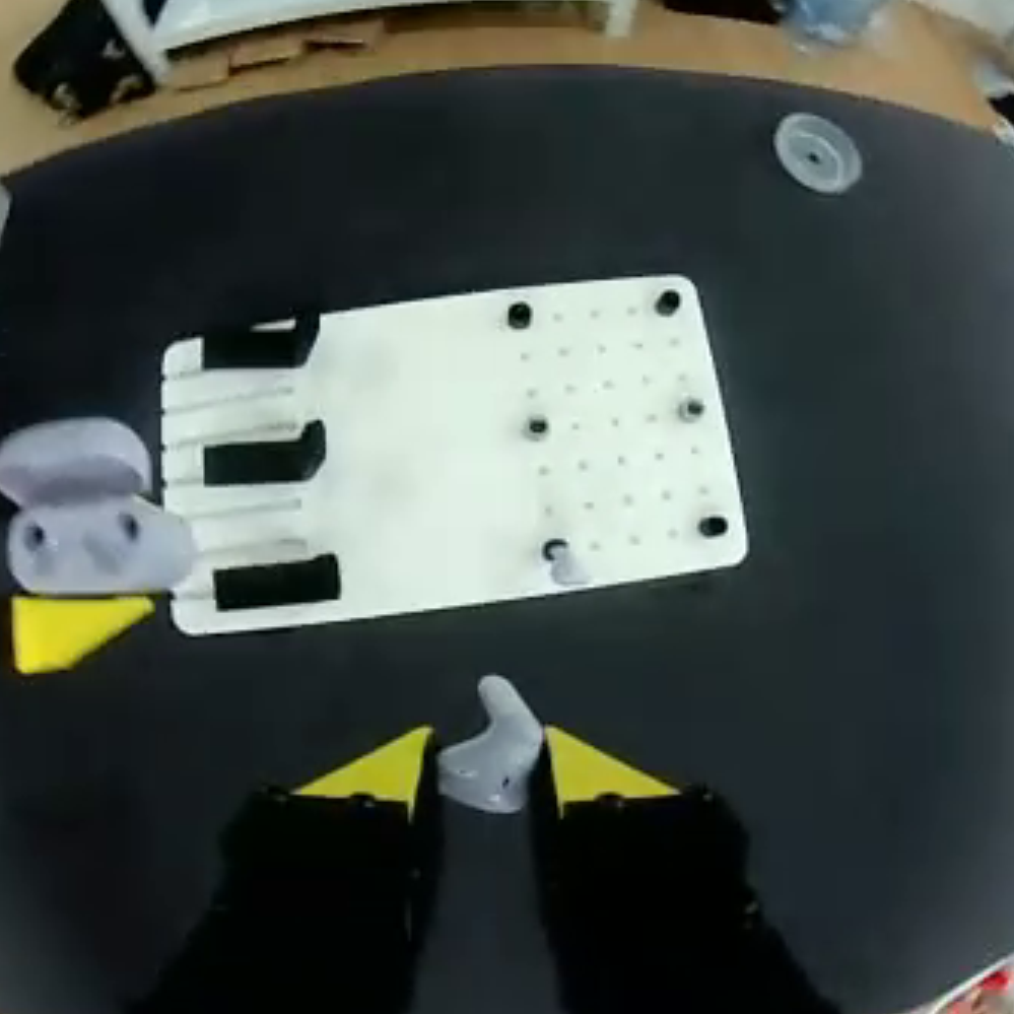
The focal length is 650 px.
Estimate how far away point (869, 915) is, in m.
0.29
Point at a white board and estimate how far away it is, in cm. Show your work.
Pixel: (440, 497)
Endpoints: (425, 303), (464, 608)
Apparent span = √((464 − 425)² + (608 − 303)²) = 307 px
Physical span ≈ 15.8 cm
Depth = focal length × physical span ÷ apparent span = 650 × 15.8 ÷ 307 = 33.5 cm
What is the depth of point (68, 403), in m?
0.32
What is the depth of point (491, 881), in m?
0.29
